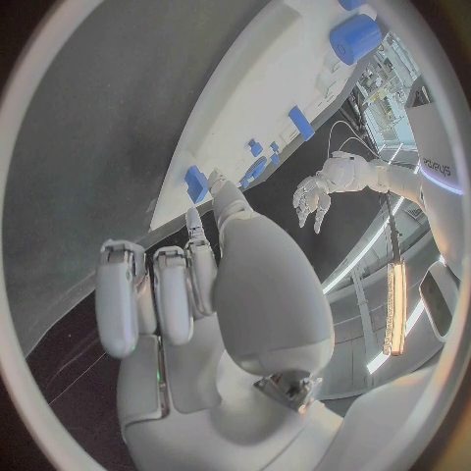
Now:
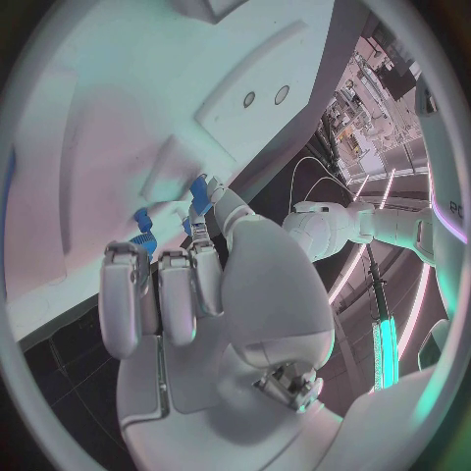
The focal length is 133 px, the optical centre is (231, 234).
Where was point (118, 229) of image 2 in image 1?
[264, 147]
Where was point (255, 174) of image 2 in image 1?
hidden
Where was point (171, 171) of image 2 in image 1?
[291, 127]
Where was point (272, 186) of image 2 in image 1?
[310, 141]
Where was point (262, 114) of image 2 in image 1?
[321, 105]
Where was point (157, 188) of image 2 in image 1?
[285, 132]
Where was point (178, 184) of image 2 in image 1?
[288, 132]
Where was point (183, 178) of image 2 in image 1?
[291, 130]
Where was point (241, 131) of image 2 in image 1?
[312, 113]
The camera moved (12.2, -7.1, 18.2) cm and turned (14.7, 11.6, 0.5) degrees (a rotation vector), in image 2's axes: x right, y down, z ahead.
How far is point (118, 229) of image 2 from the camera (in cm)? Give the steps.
Match in image 1: (264, 147)
Lens distortion: too large to triangulate
Depth by eye ≈ 10.0 cm
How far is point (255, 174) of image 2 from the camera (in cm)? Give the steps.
Match in image 1: hidden, so can't triangulate
Depth by eye ≈ 31.9 cm
